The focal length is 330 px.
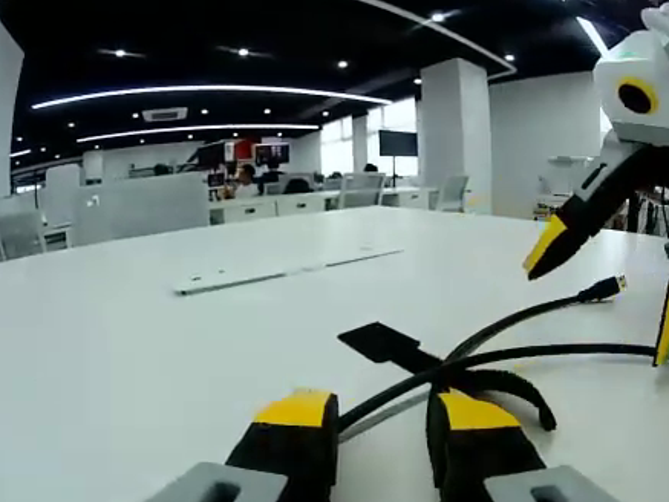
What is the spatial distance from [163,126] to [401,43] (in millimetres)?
4815

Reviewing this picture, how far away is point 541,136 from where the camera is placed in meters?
3.82

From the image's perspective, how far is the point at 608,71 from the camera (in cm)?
11.1

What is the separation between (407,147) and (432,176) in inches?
21.48

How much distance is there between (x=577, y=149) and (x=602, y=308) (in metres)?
4.64

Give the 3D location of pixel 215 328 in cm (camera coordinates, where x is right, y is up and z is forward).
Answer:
(-9.2, -5.8, 23.1)

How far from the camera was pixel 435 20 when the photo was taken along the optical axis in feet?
9.83

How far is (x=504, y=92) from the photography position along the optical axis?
13.948 ft

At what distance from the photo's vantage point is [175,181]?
91.6cm

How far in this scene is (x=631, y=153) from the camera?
0.456 ft

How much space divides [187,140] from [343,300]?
22.916ft

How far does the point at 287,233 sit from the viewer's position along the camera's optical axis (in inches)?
25.91

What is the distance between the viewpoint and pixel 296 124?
19.439ft

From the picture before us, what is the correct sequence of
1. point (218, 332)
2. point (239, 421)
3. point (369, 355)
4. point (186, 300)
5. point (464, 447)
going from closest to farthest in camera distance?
point (464, 447)
point (239, 421)
point (369, 355)
point (218, 332)
point (186, 300)

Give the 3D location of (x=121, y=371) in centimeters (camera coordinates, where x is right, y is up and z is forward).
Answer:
(-13.8, -7.5, 16.3)

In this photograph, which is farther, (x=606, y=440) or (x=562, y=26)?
(x=562, y=26)

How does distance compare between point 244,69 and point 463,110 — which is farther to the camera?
point 244,69

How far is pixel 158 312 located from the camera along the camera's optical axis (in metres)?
0.26

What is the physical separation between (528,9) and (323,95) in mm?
3864

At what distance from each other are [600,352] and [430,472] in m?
0.13

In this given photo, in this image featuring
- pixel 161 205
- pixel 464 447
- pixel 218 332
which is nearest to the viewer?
pixel 464 447

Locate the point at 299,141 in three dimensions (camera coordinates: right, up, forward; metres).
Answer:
(-0.726, 2.118, 6.064)

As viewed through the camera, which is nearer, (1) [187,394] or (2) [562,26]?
(1) [187,394]
